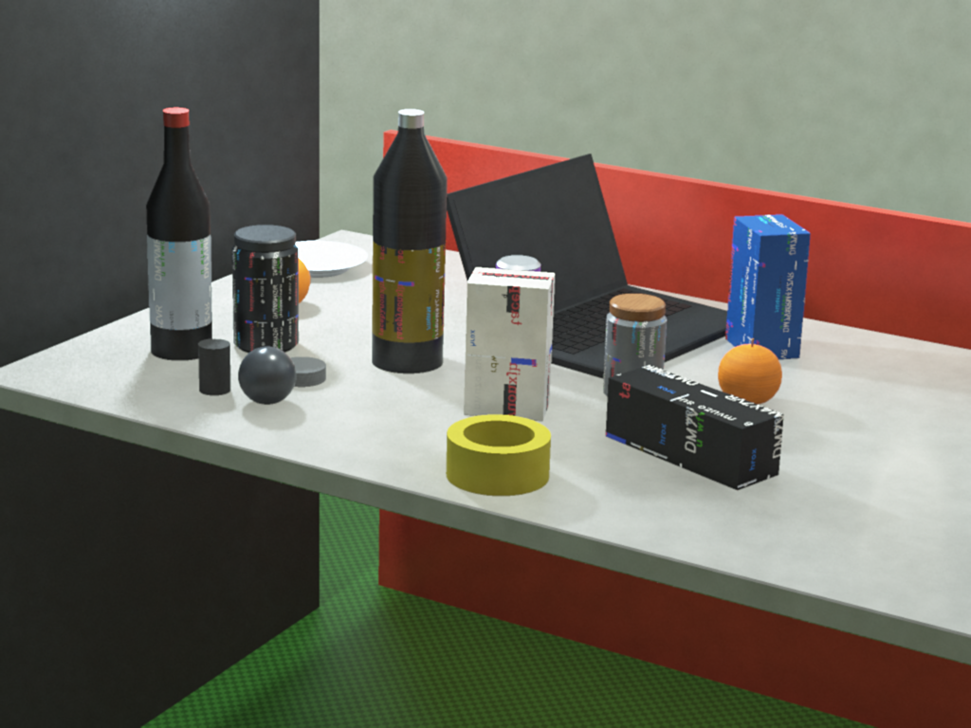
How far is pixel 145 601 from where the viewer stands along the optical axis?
9.227 feet

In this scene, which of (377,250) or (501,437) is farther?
(377,250)

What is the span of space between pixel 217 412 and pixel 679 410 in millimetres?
528

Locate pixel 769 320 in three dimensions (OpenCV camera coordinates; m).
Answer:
(0.351, -0.053, 2.465)

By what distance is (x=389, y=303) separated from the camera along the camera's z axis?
237.7cm

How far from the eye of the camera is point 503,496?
2.062 metres

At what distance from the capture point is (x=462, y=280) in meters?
2.765

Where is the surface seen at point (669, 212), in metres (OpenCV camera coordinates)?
(0.264, -0.217, 2.853)

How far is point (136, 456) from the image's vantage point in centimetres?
272.8

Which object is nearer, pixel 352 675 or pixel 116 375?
pixel 116 375

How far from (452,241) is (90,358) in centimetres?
78.5

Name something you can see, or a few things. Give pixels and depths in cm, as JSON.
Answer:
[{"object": "jar", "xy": [265, 288], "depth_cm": 241.6}, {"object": "plate", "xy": [329, 257], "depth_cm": 283.1}]

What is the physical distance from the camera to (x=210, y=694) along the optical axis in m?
2.958

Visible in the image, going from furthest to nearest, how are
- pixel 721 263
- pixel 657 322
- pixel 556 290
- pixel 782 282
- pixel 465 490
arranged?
pixel 721 263 → pixel 556 290 → pixel 782 282 → pixel 657 322 → pixel 465 490

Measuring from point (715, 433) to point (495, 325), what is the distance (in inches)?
11.52

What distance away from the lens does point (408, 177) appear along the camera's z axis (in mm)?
2325

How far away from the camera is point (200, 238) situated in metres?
2.384

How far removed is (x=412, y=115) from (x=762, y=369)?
502 millimetres
